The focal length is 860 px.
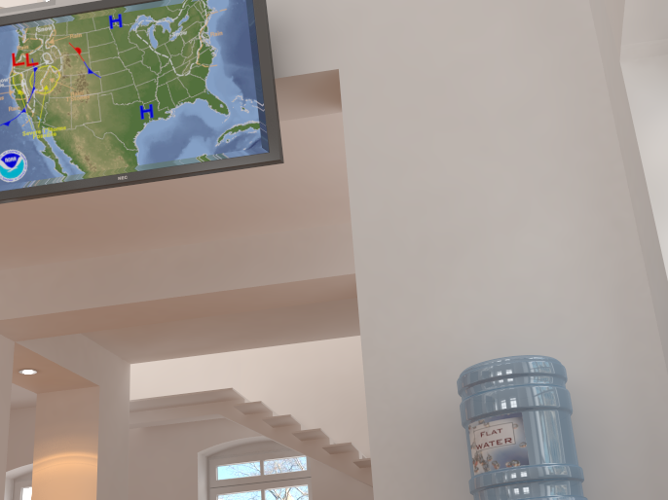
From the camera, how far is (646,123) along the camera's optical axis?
10.3 ft

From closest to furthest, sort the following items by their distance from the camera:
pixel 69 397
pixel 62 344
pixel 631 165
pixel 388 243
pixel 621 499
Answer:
pixel 621 499, pixel 631 165, pixel 388 243, pixel 62 344, pixel 69 397

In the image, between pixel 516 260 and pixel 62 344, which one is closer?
pixel 516 260

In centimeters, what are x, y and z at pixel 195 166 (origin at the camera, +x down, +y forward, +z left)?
(-35, 370, 58)

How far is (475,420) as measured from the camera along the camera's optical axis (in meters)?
2.78

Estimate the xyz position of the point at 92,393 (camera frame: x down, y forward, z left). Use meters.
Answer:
(1.37, 8.35, 2.30)

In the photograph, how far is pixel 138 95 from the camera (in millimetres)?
3790

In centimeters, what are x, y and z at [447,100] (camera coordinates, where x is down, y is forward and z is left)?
(-64, 368, -48)

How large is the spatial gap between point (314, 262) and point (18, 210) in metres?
1.98

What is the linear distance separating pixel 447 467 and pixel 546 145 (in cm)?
137

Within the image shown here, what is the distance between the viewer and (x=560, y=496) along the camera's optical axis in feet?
8.53

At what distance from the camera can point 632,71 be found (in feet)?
10.6

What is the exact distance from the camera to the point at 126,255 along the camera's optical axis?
6.51 m

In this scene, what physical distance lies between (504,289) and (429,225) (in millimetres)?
407

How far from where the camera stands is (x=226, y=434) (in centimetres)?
994

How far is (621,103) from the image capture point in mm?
3311

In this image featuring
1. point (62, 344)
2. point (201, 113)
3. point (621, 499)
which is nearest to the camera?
point (621, 499)

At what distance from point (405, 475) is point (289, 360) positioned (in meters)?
7.07

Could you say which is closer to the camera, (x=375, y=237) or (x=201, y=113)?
(x=375, y=237)

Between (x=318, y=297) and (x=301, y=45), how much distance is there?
2.88 metres

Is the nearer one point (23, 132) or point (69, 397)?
point (23, 132)

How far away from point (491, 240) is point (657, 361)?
2.57 ft

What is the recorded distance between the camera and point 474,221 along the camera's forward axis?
11.3ft
